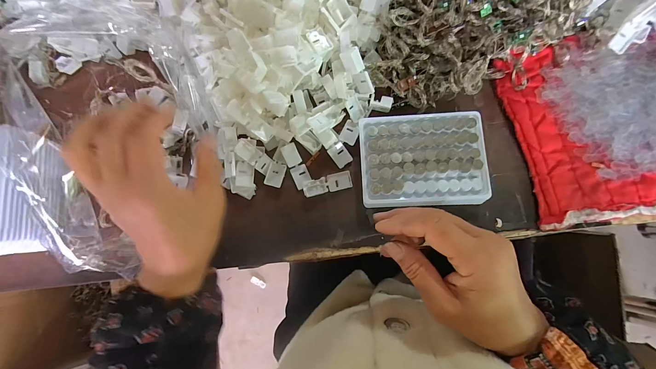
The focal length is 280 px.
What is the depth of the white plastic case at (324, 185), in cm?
32.0
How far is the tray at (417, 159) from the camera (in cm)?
30.7
